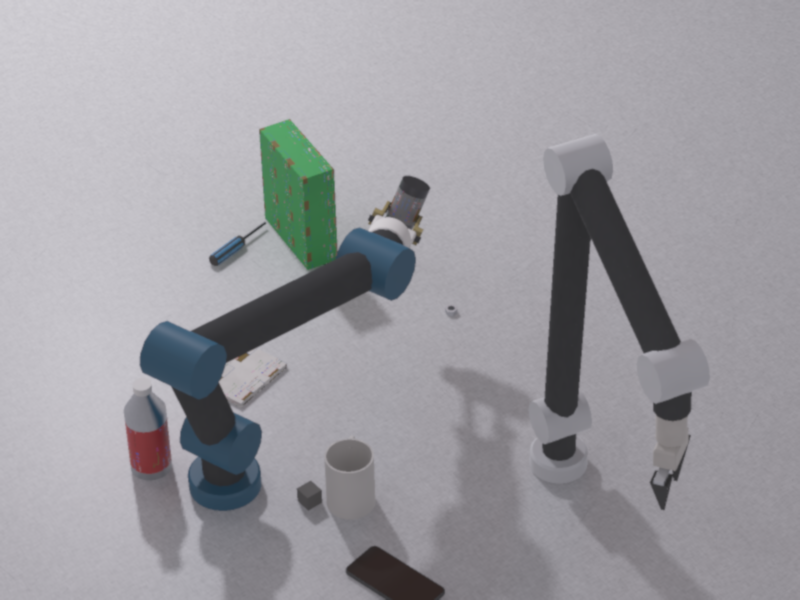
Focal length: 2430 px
- the surface at (550,364) to the screwdriver at (231,247) straight line: 3ft.
- point-to-point distance the cube at (309,495)–the bottle at (147,432): 1ft.
- the surface at (631,543) observed depth: 12ft.
